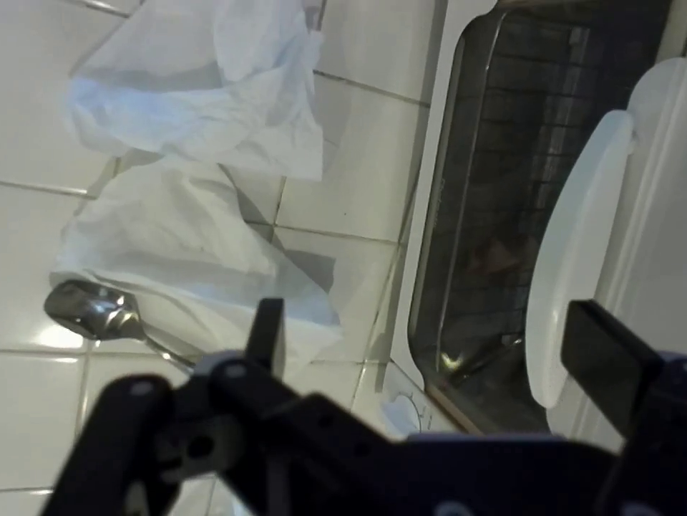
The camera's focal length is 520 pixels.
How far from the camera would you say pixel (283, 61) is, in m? 0.322 m
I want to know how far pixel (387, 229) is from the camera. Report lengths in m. 0.431 m
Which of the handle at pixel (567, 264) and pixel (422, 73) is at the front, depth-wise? the handle at pixel (567, 264)
